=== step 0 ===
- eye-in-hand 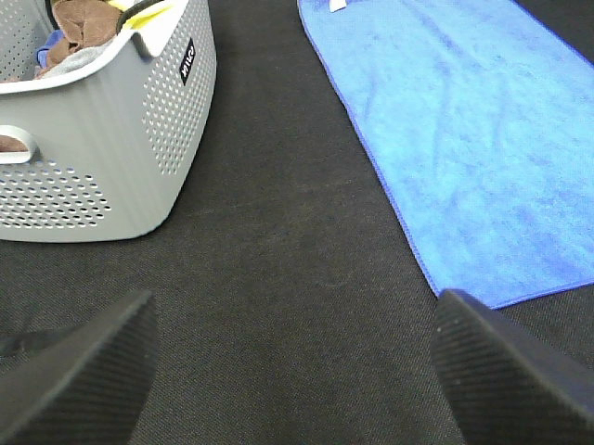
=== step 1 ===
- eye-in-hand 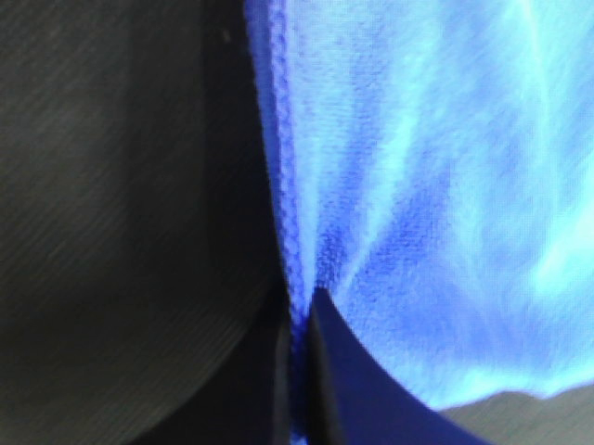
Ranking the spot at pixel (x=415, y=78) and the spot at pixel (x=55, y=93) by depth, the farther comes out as the spot at pixel (x=415, y=78).
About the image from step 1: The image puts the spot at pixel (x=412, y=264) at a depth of 12.7 centimetres.
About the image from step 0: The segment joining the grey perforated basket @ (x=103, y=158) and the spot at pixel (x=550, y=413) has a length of 35.3 centimetres.
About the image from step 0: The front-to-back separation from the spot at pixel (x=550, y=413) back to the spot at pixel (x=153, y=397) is 28.1 centimetres.
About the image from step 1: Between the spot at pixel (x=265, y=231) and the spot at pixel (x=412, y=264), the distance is 4.3 centimetres.
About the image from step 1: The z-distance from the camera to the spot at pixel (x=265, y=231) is 11.5 centimetres.
